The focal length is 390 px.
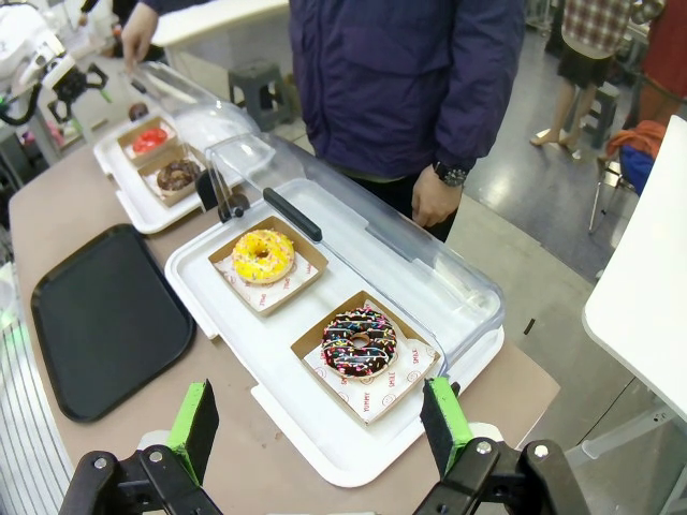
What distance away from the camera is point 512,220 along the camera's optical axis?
1766 millimetres

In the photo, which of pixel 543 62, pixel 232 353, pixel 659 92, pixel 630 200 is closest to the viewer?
pixel 232 353

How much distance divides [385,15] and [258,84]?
2017 millimetres

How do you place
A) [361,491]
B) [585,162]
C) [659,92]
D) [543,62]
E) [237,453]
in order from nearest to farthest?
[361,491] → [237,453] → [659,92] → [585,162] → [543,62]

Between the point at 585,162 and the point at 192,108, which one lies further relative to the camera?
the point at 585,162

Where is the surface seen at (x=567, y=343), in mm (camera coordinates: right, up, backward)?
(875, -308, -1333)

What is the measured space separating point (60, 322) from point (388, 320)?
0.559 m

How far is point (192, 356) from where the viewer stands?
0.511 metres

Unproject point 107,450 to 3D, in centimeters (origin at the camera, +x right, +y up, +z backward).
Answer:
(-32.4, -25.4, -42.2)

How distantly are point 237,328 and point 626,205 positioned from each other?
7.358 feet

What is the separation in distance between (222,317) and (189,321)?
0.052m

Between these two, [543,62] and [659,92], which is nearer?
[659,92]

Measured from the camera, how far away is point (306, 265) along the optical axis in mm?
593

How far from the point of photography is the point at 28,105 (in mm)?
603

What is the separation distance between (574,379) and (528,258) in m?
0.586

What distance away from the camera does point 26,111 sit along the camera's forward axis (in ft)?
1.988

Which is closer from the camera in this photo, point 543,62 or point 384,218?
point 384,218

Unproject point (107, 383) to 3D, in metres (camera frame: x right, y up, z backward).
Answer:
(-0.349, -0.175, -0.484)

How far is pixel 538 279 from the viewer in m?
1.527

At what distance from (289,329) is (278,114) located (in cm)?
221.7

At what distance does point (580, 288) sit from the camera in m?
1.487

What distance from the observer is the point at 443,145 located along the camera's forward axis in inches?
21.63

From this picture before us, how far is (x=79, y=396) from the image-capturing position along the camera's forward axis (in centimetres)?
47.0
